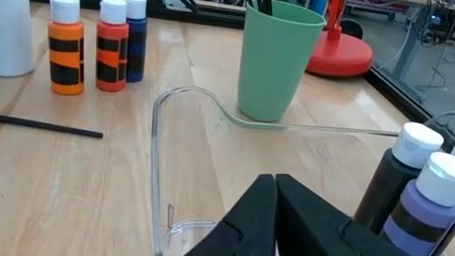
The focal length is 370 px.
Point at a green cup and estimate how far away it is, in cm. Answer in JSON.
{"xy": [279, 36], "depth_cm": 37.0}
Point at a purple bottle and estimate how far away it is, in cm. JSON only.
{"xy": [426, 210], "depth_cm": 22.0}
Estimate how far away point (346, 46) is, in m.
0.612
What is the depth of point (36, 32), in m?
0.522
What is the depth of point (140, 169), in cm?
31.9
